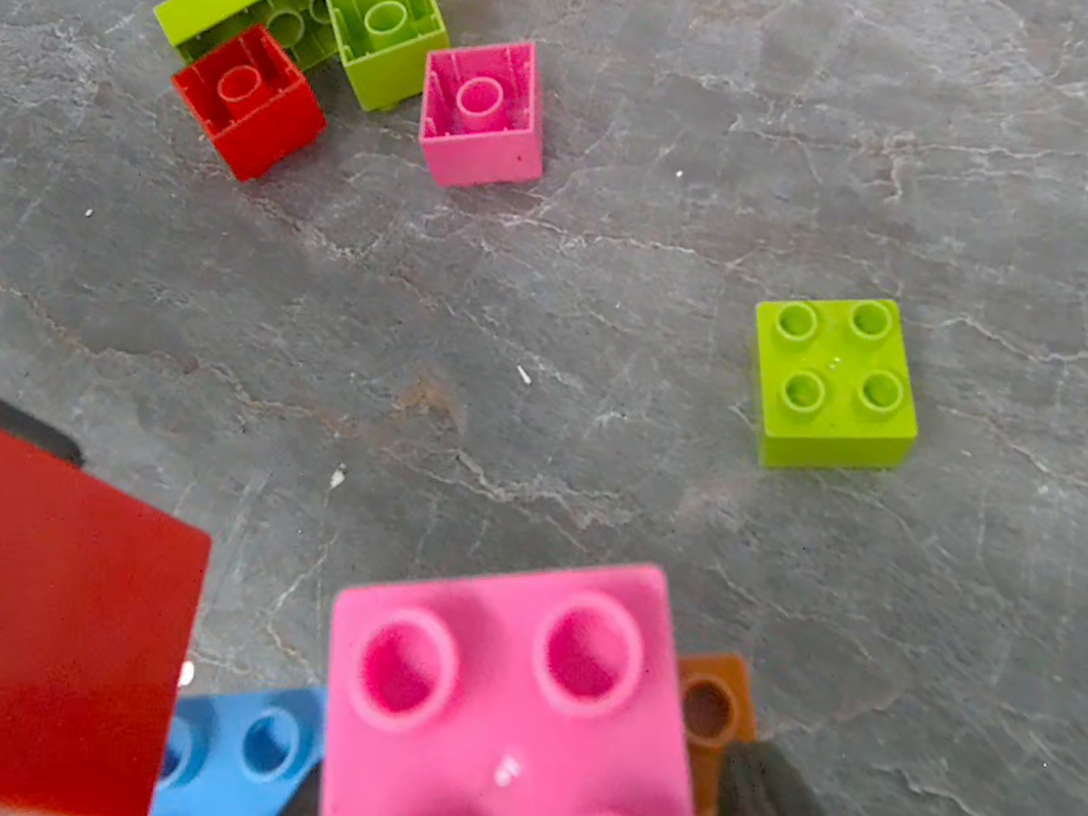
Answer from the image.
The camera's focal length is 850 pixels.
[INFO] the green brick at [825, 345] aperture needed: 1.2 inches
[INFO] larger camera distance the blue brick at [247, 742] or the pink brick at [507, 810]: the blue brick
[INFO] the green brick at [825, 345] distance from viewpoint: 7.6 inches
